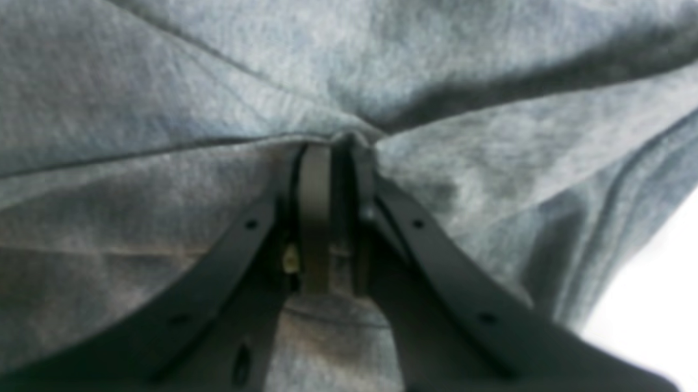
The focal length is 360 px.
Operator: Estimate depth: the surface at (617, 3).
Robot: around 10.8 cm
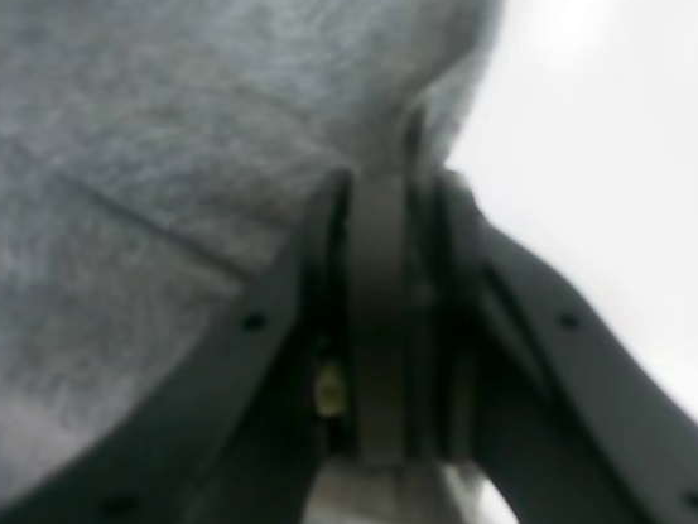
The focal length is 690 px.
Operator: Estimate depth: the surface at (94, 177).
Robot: around 13.6 cm
